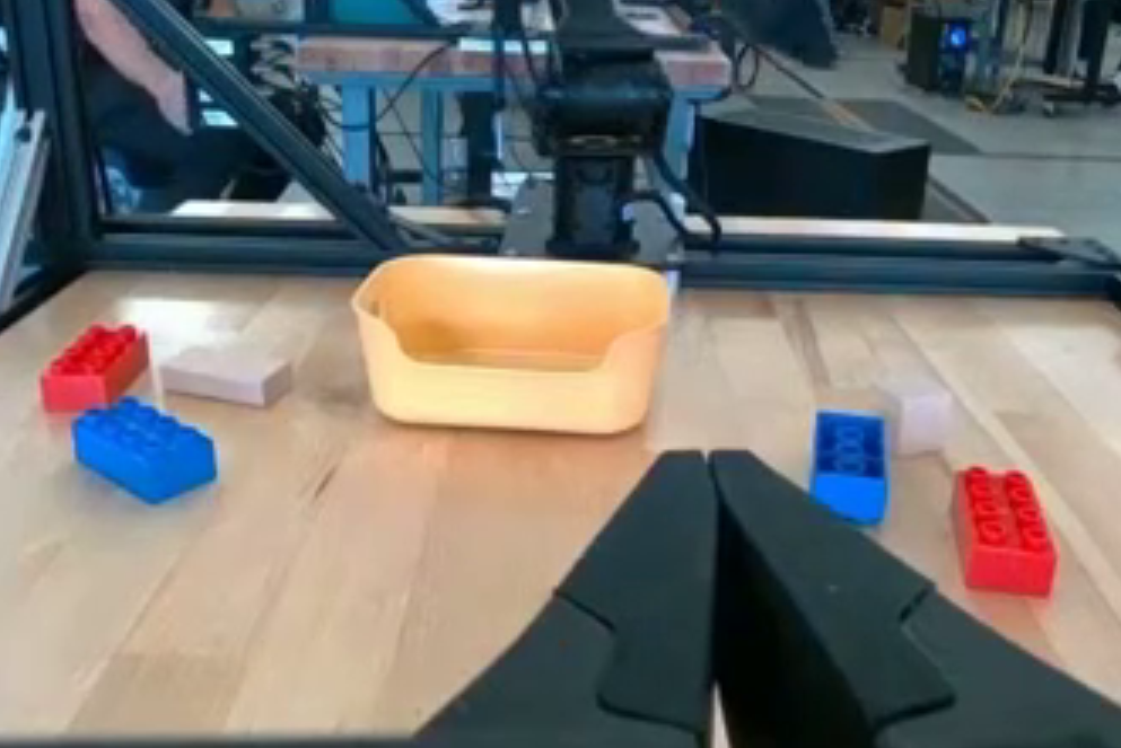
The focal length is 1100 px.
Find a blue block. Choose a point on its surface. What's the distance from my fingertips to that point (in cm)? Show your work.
Where the fingertips would meet: at (713, 507), depth ≈ 10.9 cm
Blue block: at (143, 448), depth ≈ 47.2 cm
Forward = object depth - fingertip depth = 47.2 - 10.9 = 36.3 cm
Right of the fingertips ≈ -21.1 cm
Down from the fingertips ≈ 3.7 cm
Distance = √(forward² + right² + down²) = √(36.3² + (-21.1)² + 3.7²) = 42.1 cm
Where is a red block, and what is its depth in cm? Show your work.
Position in the image: (1007, 553)
Edge pixels: (960, 531), (1048, 531)
Size in pixels = 1048 - 960 = 88 px
Physical size ≈ 3.5 cm
Depth = focal length × physical size / size in pixels = 1100 × 3.5 / 88 = 43.8 cm
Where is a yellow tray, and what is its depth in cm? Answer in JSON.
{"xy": [513, 343], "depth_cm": 60.7}
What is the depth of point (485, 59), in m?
1.94
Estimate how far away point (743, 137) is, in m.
2.76
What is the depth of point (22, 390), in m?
0.56
